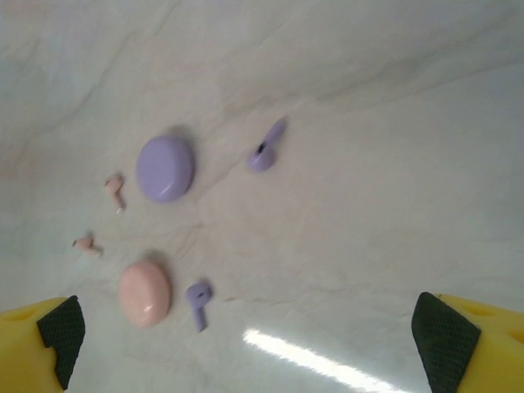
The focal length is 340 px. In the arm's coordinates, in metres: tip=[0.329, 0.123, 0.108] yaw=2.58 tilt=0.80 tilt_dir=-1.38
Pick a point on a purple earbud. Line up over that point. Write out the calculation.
Purple earbud: at (262, 158)
Going straight down, the gripper lands at: (360, 267)
Gap right in the image ≈ -0.051 m
Gap up in the image ≈ 0.060 m
Image right, in the arm's axes = (cos(yaw), sin(yaw)) = (cos(2.58), sin(2.58)) = (-0.846, 0.533)
Image up, in the arm's axes = (-sin(yaw), cos(yaw)) = (-0.533, -0.846)
Move = gap right × image right + gap up × image up = -0.051 × (-0.846, 0.533) + 0.060 × (-0.533, -0.846) = (0.011, -0.078) m
New position = tip + move = (0.329, 0.123) + (0.011, -0.078) = (0.340, 0.045) m
Length of the move = √(0.011² + (-0.078)²) = 0.079 m
Lined up before the move (within 0.02 m)? 0.079 ≥ 0.02, so no
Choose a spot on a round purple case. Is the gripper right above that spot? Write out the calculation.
Round purple case: at (165, 160)
Going straight down, the gripper lands at: (360, 267)
Gap right in the image ≈ -0.126 m
Gap up in the image ≈ 0.066 m
Image right, in the arm's axes = (cos(yaw), sin(yaw)) = (cos(2.58), sin(2.58)) = (-0.846, 0.533)
Image up, in the arm's axes = (-sin(yaw), cos(yaw)) = (-0.533, -0.846)
Move = gap right × image right + gap up × image up = -0.126 × (-0.846, 0.533) + 0.066 × (-0.533, -0.846) = (0.071, -0.123) m
New position = tip + move = (0.329, 0.123) + (0.071, -0.123) = (0.400, 0.000) m
Length of the move = √(0.071² + (-0.123)²) = 0.142 m
Lined up (within 0.02 m)? 0.142 ≥ 0.02, so no
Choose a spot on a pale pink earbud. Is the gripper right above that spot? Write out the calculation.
Pale pink earbud: at (84, 244)
Going straight down, the gripper lands at: (360, 267)
Gap right in the image ≈ -0.258 m
Gap up in the image ≈ 0.002 m
Image right, in the arm's axes = (cos(yaw), sin(yaw)) = (cos(2.58), sin(2.58)) = (-0.846, 0.533)
Image up, in the arm's axes = (-sin(yaw), cos(yaw)) = (-0.533, -0.846)
Move = gap right × image right + gap up × image up = -0.258 × (-0.846, 0.533) + 0.002 × (-0.533, -0.846) = (0.217, -0.139) m
New position = tip + move = (0.329, 0.123) + (0.217, -0.139) = (0.546, -0.016) m
Length of the move = √(0.217² + (-0.139)²) = 0.258 m
Lined up (within 0.02 m)? 0.258 ≥ 0.02, so no
